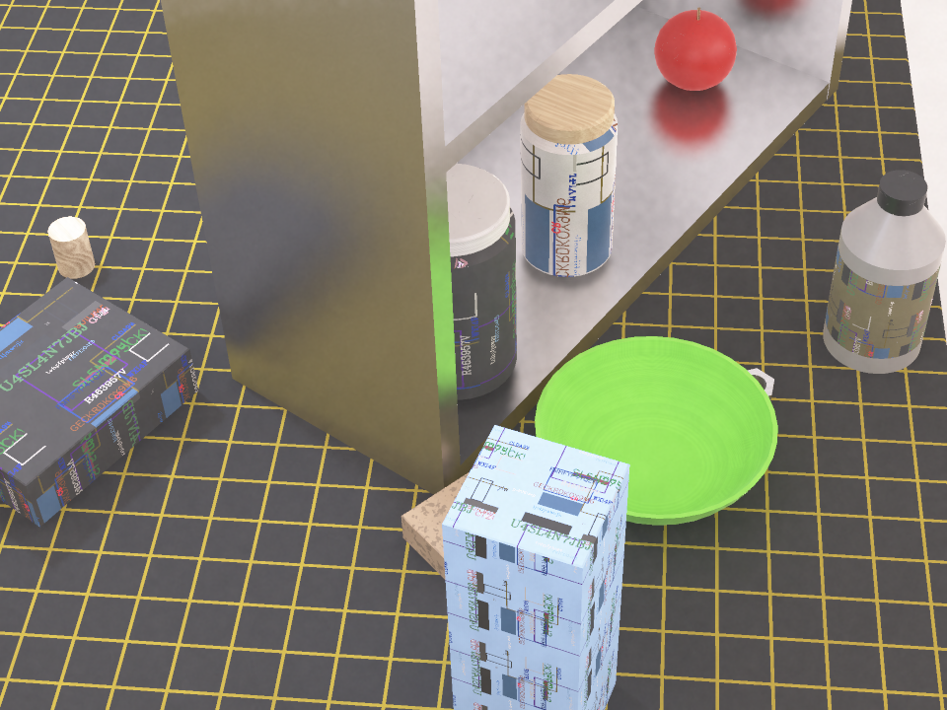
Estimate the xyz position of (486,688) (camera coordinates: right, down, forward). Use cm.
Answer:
(0.7, 18.1, 91.7)

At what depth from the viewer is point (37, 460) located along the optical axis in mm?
1067

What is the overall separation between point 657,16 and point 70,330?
0.572 m

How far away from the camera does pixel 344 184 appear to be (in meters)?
0.943

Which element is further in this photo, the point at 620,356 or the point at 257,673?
the point at 620,356

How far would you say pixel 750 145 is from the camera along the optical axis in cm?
130.0

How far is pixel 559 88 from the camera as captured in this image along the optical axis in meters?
1.133

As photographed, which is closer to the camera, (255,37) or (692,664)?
(255,37)

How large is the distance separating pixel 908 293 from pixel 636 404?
191 millimetres

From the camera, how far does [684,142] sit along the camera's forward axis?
1304 millimetres

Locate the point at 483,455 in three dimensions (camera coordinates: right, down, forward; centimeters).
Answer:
(0.5, 5.0, 85.4)

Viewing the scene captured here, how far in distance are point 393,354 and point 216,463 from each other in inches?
6.72

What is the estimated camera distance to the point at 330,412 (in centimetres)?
111.2

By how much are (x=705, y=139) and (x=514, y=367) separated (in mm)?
286

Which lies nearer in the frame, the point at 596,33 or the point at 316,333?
the point at 596,33

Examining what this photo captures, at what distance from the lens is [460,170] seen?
1.064 m

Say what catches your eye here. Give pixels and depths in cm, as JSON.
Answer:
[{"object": "cylinder", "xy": [71, 248], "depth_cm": 122.1}, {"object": "box", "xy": [535, 576], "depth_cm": 82.5}]

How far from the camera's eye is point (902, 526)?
1067mm
